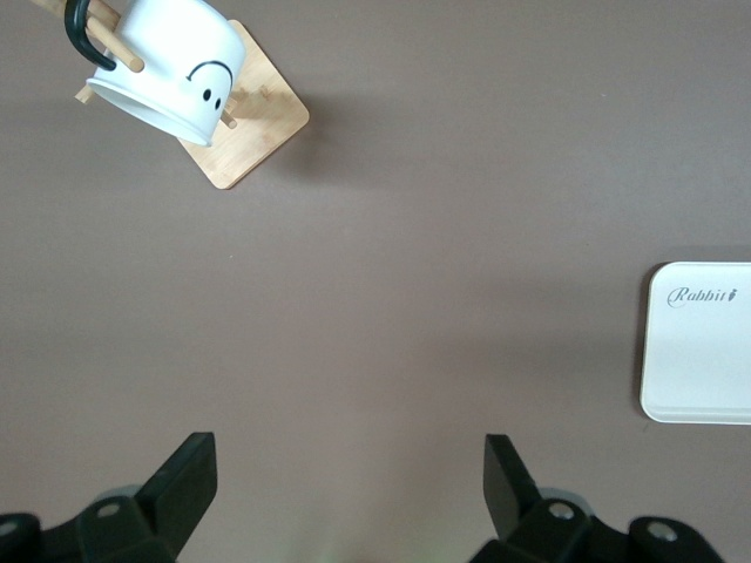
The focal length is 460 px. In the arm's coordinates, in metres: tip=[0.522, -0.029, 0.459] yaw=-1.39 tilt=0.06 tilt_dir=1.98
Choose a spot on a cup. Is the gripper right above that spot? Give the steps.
Cup: pixel (191, 49)
Where the gripper would land: (393, 296)
Gap right in the picture ≈ -0.131 m
Gap up in the picture ≈ 0.216 m
Picture right, in the arm's axes = (cos(yaw), sin(yaw)) = (cos(-1.39), sin(-1.39)) = (0.180, -0.984)
Picture up, in the arm's axes = (-sin(yaw), cos(yaw)) = (0.984, 0.180)
Move = gap right × picture right + gap up × picture up = -0.131 × (0.180, -0.984) + 0.216 × (0.984, 0.180) = (0.189, 0.168) m
Target = tip + move = (0.522, -0.029) + (0.189, 0.168) = (0.711, 0.139) m
Length of the move = √(0.189² + 0.168²) = 0.253 m
Lined up (within 0.02 m)? 0.253 ≥ 0.02, so no
